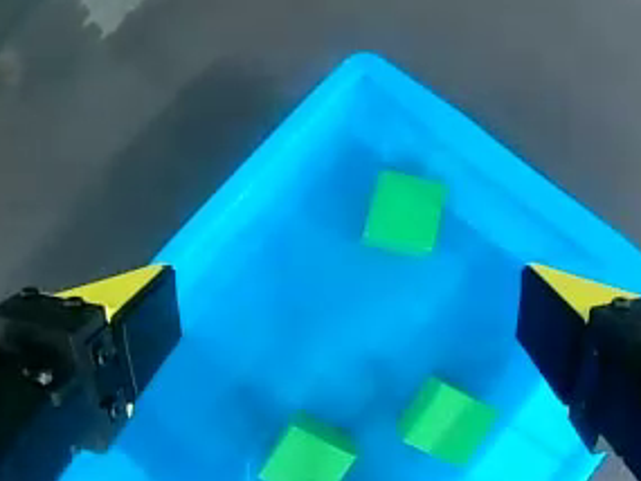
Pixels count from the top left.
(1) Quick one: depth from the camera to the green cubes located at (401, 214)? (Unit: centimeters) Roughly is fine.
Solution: I'd estimate 20 centimeters.
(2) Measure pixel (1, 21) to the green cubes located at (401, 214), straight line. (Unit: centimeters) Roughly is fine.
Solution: 31 centimeters
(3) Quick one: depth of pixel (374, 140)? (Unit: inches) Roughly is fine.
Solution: The camera is 9 inches from pixel (374, 140).
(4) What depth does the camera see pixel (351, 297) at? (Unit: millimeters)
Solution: That's 222 millimeters.
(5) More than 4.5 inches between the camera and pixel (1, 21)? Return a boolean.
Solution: True
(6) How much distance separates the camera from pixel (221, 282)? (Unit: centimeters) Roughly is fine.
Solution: 22 centimeters.
